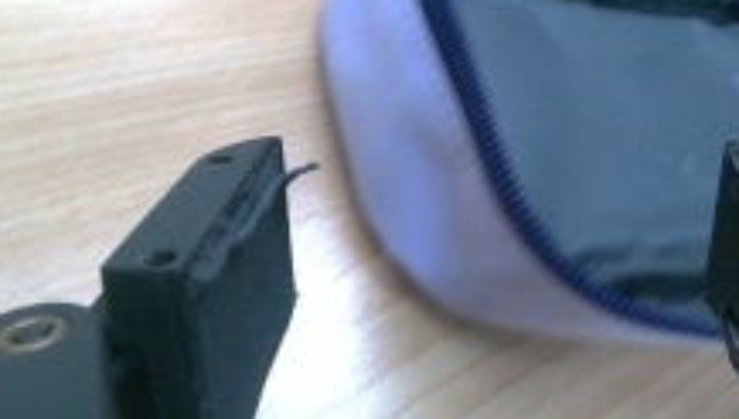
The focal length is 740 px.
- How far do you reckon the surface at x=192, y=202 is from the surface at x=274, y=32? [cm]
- Measured point to point, the surface at x=192, y=202 and the surface at x=274, y=32 are 11 centimetres apart.
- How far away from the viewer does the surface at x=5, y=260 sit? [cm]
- The surface at x=5, y=260 lies at roughly 14 centimetres from the camera.
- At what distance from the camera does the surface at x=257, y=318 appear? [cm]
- The range from the camera to the surface at x=257, y=318 is 8 centimetres.
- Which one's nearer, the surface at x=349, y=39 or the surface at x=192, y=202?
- Looking at the surface at x=349, y=39 and the surface at x=192, y=202, what sits nearer the lens is the surface at x=192, y=202.
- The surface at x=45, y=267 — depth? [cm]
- The camera's distance to the surface at x=45, y=267 comes out to 14 centimetres.
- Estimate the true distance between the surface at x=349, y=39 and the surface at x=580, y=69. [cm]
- The actual distance between the surface at x=349, y=39 and the surface at x=580, y=69 is close to 6 centimetres.
